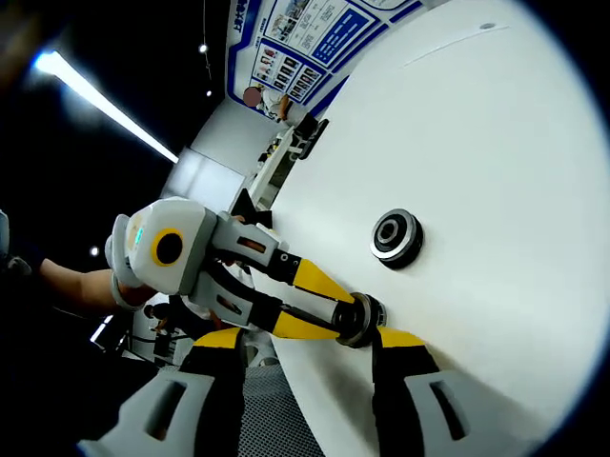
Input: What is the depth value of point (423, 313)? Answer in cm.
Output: Somewhere near 10.7 cm.
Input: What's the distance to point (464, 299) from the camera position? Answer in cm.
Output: That's 8.6 cm.
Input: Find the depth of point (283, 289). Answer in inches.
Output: That's 12.2 in.
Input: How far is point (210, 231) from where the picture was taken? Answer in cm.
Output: I'd estimate 15.5 cm.
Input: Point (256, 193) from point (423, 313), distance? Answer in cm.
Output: The distance is about 211.4 cm.
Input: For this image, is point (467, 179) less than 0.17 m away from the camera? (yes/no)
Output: Yes.
